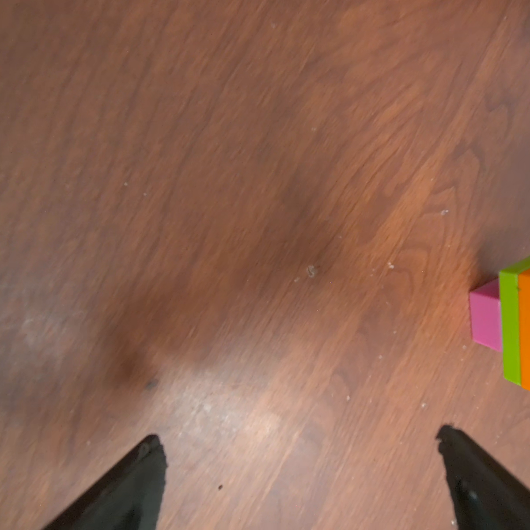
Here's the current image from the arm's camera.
(1) The pink brick @ (485, 302) - right of the hand or not? Answer yes or no.
Solution: Yes.
(2) how far forward along the gripper's pointing direction is the pink brick @ (485, 302) relative to the finger tips
Report lengths in centimetres. No need to be exact.
Solution: 9 cm.
